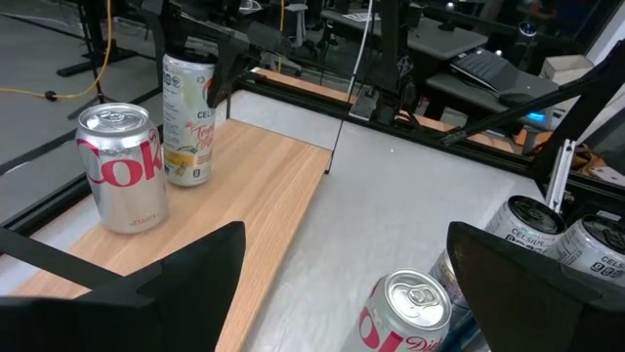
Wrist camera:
Prompt: Does hugging the right side of the frame give less or more clearance from the black-topped can at (x=589, y=248) than hugging the left side?
Response: less

Prompt: Placing a thin print of this photo face up on a lightbox and looking down, which side would the black-topped can at (x=589, y=248) appear on: left or right?
Response: right

Prompt: Where, right or left, would the soda can at (x=525, y=223) be in a top-bottom flipped copy of the picture?
Response: right

Prompt: To put the soda can at (x=525, y=223) dead centre, is aiming the camera a bit more to the right the correct fix?
Response: yes

